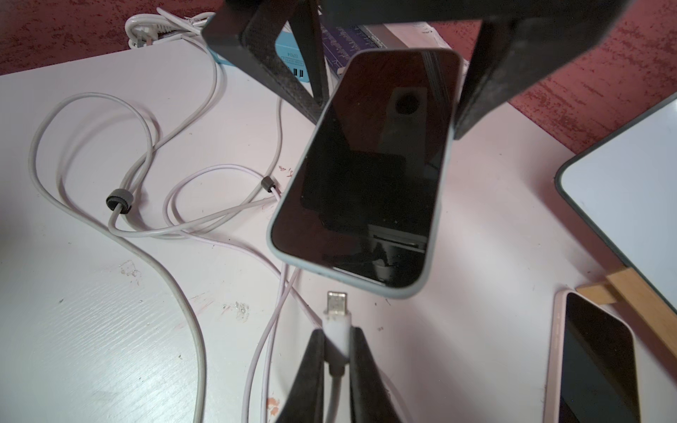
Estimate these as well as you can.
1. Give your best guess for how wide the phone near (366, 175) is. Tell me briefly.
In reality, the phone near (366, 175) is 7.2cm wide.
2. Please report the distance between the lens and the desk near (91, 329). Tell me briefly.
Along the camera's viewing axis, the desk near (91, 329) is 19.5cm out.
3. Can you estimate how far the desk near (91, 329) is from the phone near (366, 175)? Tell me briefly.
The 3D distance between the phone near (366, 175) and the desk near (91, 329) comes to 25.3cm.
